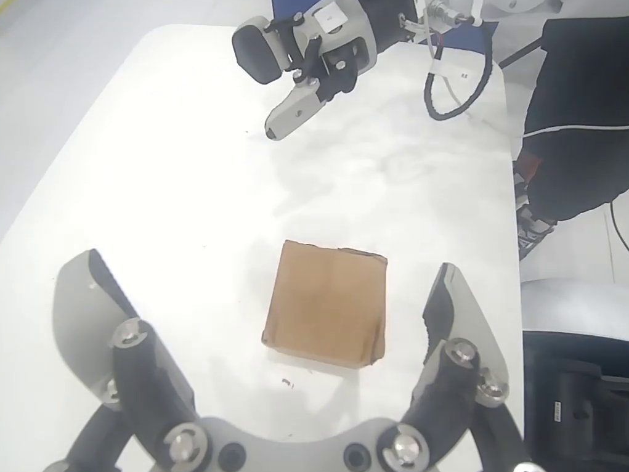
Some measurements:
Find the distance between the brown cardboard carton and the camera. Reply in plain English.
About 21.0 cm.
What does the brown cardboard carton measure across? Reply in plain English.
I'd say 8.1 cm.
